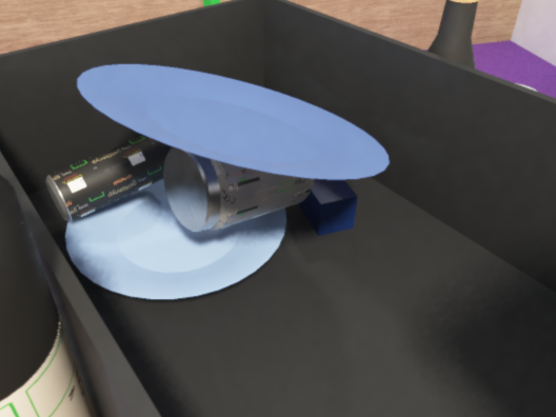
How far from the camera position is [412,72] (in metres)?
0.530

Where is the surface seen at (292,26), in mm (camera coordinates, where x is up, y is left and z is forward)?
(227, -17, 650)

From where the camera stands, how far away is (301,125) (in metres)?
0.502

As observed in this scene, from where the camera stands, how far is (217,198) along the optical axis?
1.453 feet

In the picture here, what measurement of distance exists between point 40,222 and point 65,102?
31.6 centimetres

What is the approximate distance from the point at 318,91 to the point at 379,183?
0.140 metres

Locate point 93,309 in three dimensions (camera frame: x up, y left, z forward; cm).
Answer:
(-5.0, 9.2, 25.2)

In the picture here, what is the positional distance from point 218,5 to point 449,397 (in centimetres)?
49.9

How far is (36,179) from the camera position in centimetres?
59.8

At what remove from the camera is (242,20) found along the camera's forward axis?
669mm

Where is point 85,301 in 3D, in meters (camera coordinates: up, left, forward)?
(-0.047, 0.097, 0.256)

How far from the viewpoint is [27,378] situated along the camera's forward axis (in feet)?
0.772

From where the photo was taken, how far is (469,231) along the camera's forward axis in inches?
21.70

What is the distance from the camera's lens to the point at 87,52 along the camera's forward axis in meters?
0.561

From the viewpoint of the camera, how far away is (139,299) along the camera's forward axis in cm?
47.7

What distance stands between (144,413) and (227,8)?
0.551 m
